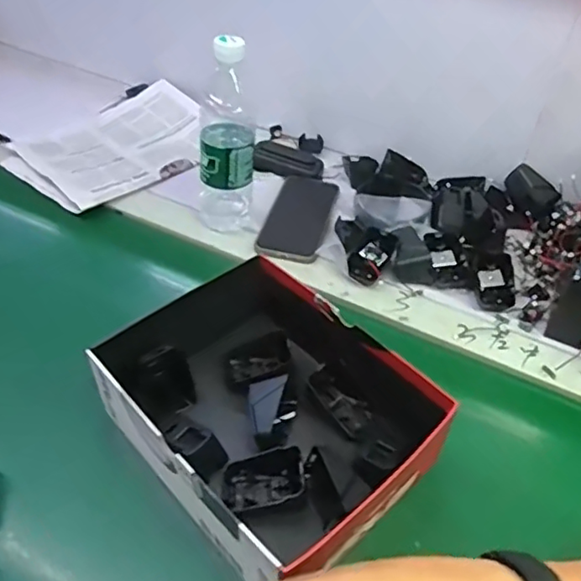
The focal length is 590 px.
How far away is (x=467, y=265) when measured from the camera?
67.7cm

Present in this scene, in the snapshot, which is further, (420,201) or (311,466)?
(420,201)

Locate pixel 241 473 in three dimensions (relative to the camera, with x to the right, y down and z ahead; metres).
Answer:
(-0.040, 0.151, 0.497)

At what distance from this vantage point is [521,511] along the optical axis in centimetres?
57.2

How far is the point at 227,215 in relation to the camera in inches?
29.14

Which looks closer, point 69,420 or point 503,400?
point 503,400

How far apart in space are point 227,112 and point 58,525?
96.8 cm

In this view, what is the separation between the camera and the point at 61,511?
123.7 centimetres

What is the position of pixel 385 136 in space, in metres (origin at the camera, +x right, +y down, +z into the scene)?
(0.199, -0.322, 1.201)

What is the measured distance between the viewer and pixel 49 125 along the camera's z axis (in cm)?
113.3

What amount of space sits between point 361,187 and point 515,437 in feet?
1.211

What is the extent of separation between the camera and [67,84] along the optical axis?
3.730 ft

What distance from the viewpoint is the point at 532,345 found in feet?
2.019

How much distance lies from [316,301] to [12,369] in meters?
0.839

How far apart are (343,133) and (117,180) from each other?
60.3cm

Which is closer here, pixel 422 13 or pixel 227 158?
pixel 227 158

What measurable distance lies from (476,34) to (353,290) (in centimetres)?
68.7

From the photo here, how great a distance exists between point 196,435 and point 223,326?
0.132 meters

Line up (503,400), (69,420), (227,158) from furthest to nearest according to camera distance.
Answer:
(69,420) → (227,158) → (503,400)

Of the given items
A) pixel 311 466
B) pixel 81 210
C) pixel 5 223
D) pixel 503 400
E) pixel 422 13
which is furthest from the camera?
pixel 422 13

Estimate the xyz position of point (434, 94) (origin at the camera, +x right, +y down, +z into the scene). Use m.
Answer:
(0.285, -0.388, 1.130)

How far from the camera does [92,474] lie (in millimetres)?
1205

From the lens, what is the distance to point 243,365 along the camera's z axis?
583mm
